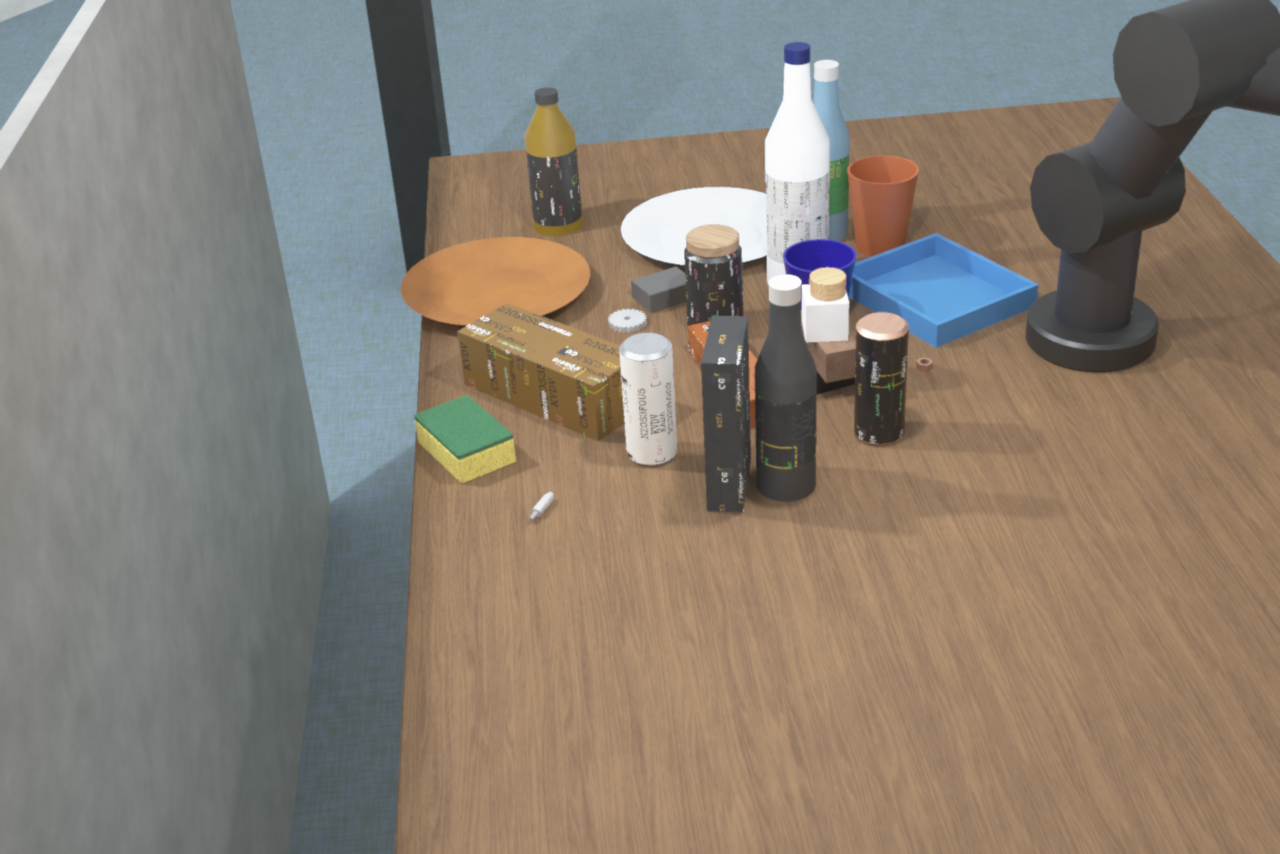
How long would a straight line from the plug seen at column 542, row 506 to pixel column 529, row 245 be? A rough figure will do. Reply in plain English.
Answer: Between the plug seen at column 542, row 506 and pixel column 529, row 245, the distance is 0.6 m.
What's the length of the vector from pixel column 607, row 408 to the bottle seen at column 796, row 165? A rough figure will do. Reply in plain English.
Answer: Going straight from pixel column 607, row 408 to the bottle seen at column 796, row 165 covers 0.4 m.
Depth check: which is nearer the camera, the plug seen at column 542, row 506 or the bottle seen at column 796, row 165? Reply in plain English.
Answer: Comparing the plug seen at column 542, row 506 with the bottle seen at column 796, row 165, the nearer to the camera is the plug.
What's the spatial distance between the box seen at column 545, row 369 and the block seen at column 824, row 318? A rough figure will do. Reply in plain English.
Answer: Straight-line distance, the box seen at column 545, row 369 to the block seen at column 824, row 318: 0.3 m.
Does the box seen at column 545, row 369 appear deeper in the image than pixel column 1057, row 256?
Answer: No.
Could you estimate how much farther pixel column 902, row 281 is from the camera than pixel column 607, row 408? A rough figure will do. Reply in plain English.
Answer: Along the depth axis, pixel column 902, row 281 lies beyond pixel column 607, row 408 by 0.3 m.
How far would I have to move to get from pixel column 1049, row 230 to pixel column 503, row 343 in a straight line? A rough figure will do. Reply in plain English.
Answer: Straight-line distance, pixel column 1049, row 230 to pixel column 503, row 343: 0.6 m.
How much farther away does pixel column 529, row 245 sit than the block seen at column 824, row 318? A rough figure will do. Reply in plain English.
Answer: The camera's distance to pixel column 529, row 245 is greater than its distance to the block seen at column 824, row 318 by 0.4 m.
